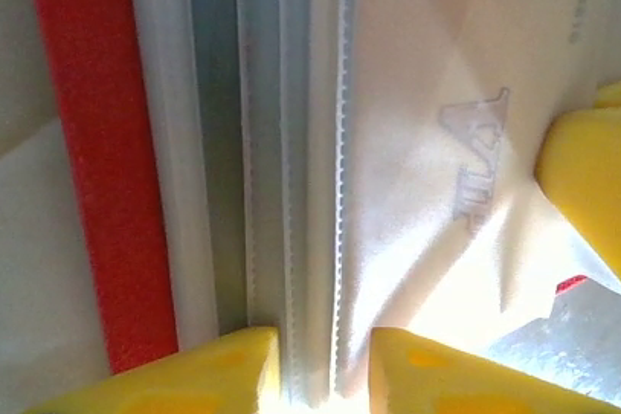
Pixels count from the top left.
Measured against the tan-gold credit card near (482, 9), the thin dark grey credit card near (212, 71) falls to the left in the image.
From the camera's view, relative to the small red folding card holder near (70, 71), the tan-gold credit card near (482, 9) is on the right.
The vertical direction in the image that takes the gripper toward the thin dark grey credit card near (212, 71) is up.
